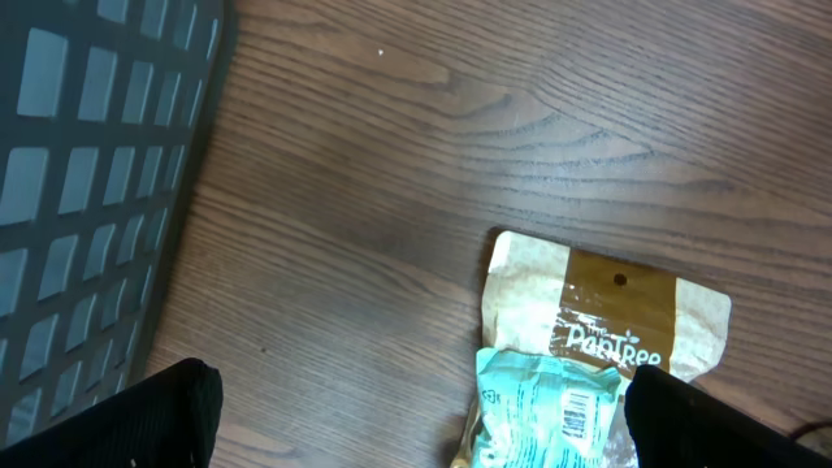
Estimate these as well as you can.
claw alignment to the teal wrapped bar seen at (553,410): 0.076 meters to the right and 0.119 meters down
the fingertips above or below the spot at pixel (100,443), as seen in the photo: above
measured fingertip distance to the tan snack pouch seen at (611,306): 0.186 meters
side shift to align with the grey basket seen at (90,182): 0.126 meters to the left
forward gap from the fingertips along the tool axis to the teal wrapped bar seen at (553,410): 0.097 meters
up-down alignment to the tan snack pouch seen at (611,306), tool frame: 0.072 meters down
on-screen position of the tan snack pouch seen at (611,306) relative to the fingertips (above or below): above
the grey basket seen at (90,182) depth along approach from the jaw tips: 0.083 meters
